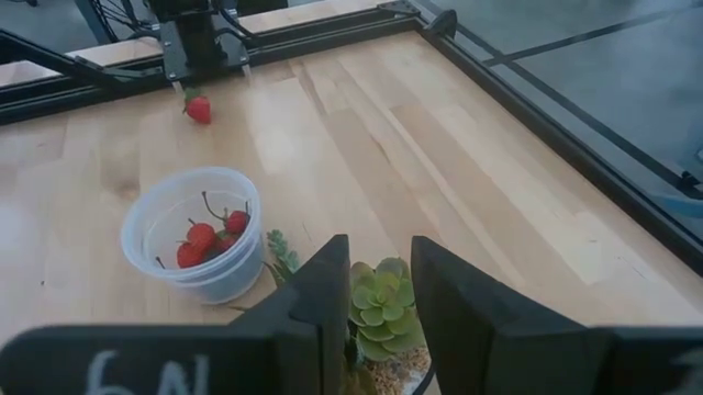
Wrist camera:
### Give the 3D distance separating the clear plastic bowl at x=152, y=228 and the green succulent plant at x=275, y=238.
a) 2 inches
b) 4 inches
b

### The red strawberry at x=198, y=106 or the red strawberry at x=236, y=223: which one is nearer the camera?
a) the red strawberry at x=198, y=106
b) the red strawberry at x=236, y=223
b

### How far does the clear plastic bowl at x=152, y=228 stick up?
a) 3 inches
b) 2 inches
a

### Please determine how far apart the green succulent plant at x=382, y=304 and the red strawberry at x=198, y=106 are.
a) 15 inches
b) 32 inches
a

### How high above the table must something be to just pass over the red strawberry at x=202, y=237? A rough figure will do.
2 inches

